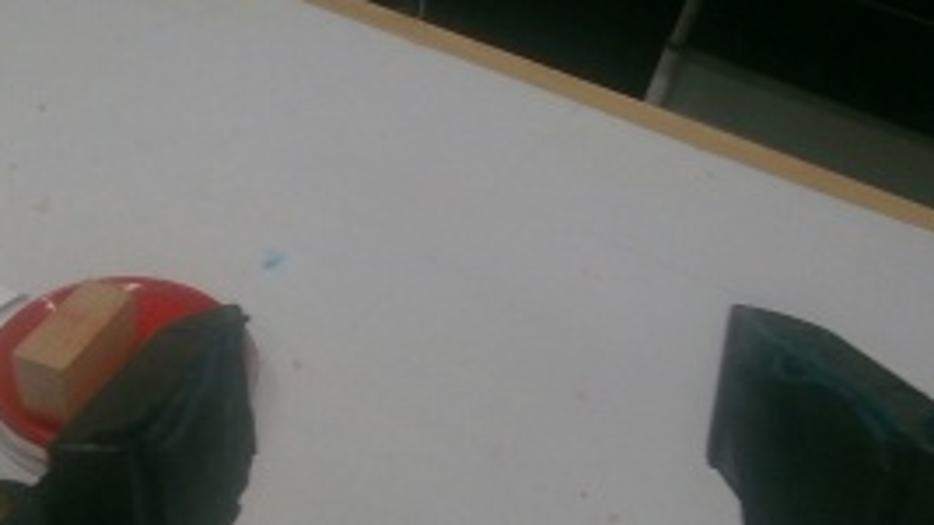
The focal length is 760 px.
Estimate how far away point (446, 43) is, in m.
0.578
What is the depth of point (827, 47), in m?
1.551
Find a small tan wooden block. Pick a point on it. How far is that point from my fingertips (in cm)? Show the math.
Where the fingertips would meet: at (482, 379), depth ~ 11.2 cm
Small tan wooden block: at (71, 355), depth ~ 19.7 cm
Ahead = object depth - fingertip depth = 19.7 - 11.2 = 8.5 cm
Right of the fingertips ~ -10.0 cm
Down from the fingertips ~ -0.1 cm
Straight-line distance = sqrt(ahead**2 + right**2 + down**2) = sqrt(8.5**2 + (-10.0)**2 + (-0.1)**2) = 13.1 cm
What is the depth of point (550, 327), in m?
0.305
